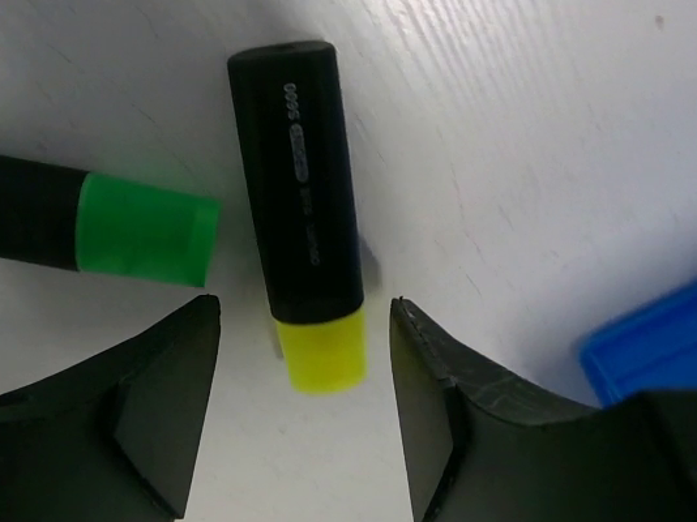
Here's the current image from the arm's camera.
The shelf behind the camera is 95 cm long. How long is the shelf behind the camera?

The shelf is 95 cm long.

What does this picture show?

It shows a black marker with a yellow end between two dark gripper fingers on a whitish surface, with a green-ended black marker and a blue object nearby.

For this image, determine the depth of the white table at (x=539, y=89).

5.1 inches

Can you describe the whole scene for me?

Two dark gripper fingers reach in from the bottom of the view over a pale, lightly scratched surface. A black marker with a yellow end lies between them, and another black one with a green end pokes in from the left. Part of a bright blue object is visible at the right edge.

